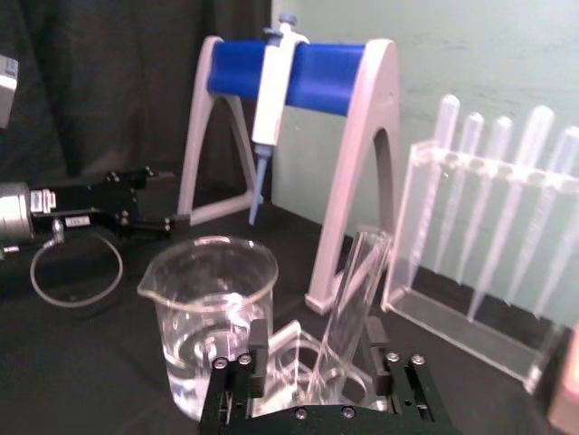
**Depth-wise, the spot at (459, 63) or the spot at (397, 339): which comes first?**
The spot at (397, 339).

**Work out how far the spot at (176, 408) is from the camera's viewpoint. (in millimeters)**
About 291 mm.

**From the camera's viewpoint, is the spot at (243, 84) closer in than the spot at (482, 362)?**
Nope.

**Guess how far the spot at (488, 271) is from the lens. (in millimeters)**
About 326 mm.

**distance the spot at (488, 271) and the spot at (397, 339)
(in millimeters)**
About 112 mm.

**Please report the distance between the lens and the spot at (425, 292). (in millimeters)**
About 439 mm.

